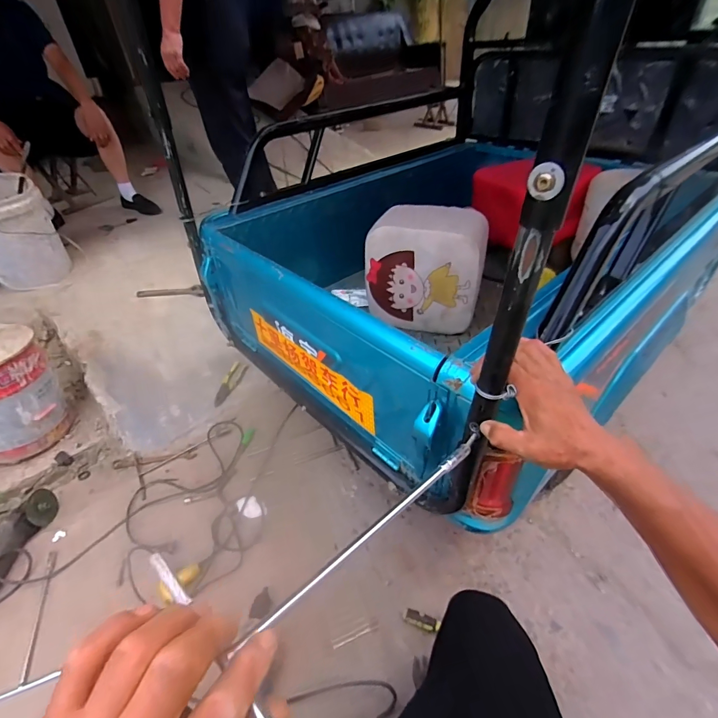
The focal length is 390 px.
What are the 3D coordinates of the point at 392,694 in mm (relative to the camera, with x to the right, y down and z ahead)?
(62, 616, 718)

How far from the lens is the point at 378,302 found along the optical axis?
0.99 m

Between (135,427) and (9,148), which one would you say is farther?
(9,148)

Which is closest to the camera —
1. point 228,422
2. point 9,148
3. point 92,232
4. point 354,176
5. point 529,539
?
point 529,539

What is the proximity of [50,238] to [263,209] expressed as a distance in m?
1.26

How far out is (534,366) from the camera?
42.3 cm

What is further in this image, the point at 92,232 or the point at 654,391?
the point at 92,232

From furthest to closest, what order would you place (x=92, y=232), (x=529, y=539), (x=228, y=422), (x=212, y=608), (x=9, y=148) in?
(x=92, y=232)
(x=9, y=148)
(x=228, y=422)
(x=529, y=539)
(x=212, y=608)

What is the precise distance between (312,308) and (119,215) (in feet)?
7.38

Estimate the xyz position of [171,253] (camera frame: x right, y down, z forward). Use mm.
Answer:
(-949, -532, 1982)

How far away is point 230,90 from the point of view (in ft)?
5.84

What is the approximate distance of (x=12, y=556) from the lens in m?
0.99

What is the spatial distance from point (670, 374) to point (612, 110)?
81.7 centimetres

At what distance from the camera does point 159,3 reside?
55.38 inches

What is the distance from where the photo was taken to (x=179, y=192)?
2.857 feet

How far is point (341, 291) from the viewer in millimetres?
1144

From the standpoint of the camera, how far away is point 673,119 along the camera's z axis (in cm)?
100.9

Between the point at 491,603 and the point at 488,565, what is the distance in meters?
0.28

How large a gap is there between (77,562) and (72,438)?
46.9cm

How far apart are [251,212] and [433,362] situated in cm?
70.3

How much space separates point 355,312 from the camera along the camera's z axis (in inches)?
24.39

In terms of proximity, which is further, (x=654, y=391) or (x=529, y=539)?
(x=654, y=391)

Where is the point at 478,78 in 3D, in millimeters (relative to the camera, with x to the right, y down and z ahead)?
(400, -938, 1307)
